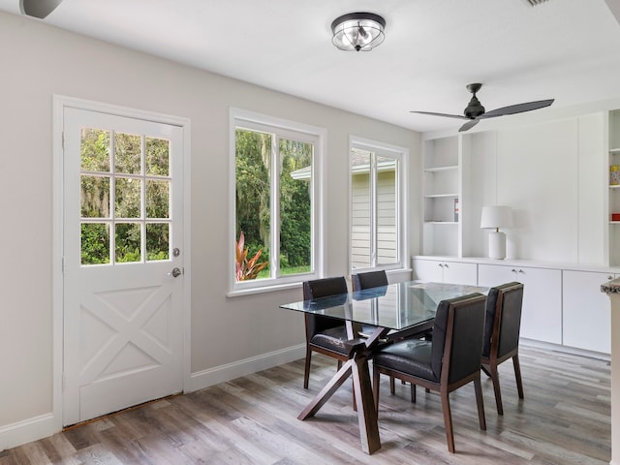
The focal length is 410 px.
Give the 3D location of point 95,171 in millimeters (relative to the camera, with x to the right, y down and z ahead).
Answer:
(-1429, -403, 2744)

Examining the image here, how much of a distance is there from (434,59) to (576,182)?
251cm

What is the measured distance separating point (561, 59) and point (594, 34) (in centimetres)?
42

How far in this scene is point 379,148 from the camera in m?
4.98

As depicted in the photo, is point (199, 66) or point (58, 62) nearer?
point (58, 62)

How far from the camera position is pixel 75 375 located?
104 inches

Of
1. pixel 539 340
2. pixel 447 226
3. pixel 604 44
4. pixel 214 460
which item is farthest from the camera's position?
pixel 447 226

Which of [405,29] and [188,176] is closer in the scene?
[405,29]

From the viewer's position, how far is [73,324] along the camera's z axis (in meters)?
2.63

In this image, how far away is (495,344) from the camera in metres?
2.76

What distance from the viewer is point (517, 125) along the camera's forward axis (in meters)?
4.72

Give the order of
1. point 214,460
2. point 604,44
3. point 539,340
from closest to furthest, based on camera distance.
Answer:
point 214,460, point 604,44, point 539,340

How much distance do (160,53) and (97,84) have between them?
0.51m

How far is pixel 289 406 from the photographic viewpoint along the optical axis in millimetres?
2941

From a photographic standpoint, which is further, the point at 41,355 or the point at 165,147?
the point at 165,147

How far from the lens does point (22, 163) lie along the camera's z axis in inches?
96.3

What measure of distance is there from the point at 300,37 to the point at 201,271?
1875mm

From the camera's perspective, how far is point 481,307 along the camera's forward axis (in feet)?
8.04

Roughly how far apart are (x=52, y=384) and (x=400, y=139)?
4.37m

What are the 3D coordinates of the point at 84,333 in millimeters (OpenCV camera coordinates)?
(-1470, 661, 2689)

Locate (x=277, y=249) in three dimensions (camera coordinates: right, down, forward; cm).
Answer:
(-31, 16, 392)

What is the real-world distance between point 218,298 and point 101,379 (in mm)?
1002

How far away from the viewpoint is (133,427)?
2.62m
